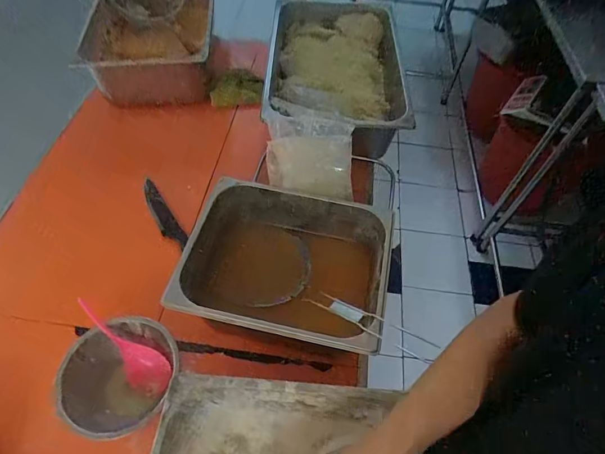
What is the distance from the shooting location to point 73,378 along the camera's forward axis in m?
0.57

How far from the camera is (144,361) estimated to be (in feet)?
2.04

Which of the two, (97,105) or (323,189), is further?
(97,105)

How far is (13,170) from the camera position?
1.46 metres

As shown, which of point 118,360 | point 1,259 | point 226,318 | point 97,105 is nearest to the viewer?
point 226,318

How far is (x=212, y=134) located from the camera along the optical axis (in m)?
1.04

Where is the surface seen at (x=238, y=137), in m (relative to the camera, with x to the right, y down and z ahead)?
(-0.175, -0.246, 1.064)

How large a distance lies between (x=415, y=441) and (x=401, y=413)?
29 mm

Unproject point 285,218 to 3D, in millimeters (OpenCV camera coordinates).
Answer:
(-30, -16, 711)

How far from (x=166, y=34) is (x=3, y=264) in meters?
0.74

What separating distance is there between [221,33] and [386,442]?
1.71 m

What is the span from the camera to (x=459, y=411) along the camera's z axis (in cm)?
40.0

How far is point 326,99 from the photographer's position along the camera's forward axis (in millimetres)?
925

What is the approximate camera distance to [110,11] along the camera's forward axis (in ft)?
3.55

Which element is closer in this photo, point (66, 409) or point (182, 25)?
point (66, 409)

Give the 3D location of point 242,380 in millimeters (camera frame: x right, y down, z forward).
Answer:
(-77, 199, 501)

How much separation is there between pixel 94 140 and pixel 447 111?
0.95 meters

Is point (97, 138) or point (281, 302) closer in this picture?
point (281, 302)

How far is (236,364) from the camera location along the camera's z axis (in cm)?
65.8

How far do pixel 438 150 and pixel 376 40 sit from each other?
408 mm

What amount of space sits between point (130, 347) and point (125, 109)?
66.7 centimetres

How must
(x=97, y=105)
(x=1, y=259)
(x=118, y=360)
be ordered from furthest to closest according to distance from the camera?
(x=97, y=105) > (x=1, y=259) > (x=118, y=360)

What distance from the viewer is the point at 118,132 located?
3.532ft
